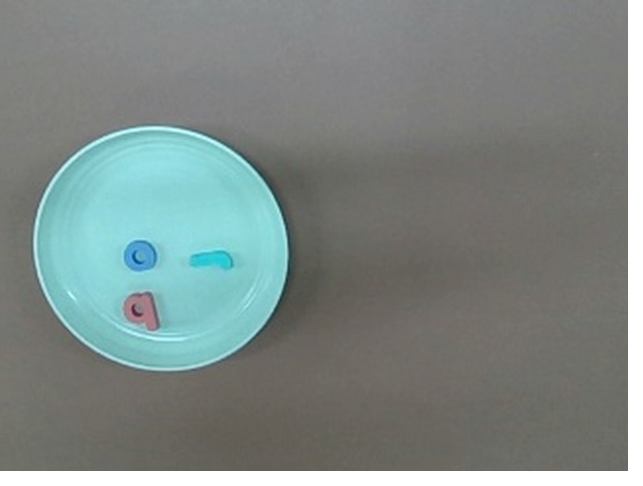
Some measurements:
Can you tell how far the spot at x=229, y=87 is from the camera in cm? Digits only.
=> 58.0
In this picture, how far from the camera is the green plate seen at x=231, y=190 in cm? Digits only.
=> 59.4
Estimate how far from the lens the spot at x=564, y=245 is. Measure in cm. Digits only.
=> 61.8
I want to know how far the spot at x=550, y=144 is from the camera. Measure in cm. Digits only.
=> 59.6
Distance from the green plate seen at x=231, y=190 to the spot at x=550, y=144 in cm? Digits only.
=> 24.9
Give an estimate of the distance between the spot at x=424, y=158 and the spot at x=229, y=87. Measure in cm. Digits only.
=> 16.1
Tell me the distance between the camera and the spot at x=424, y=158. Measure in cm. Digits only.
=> 59.8
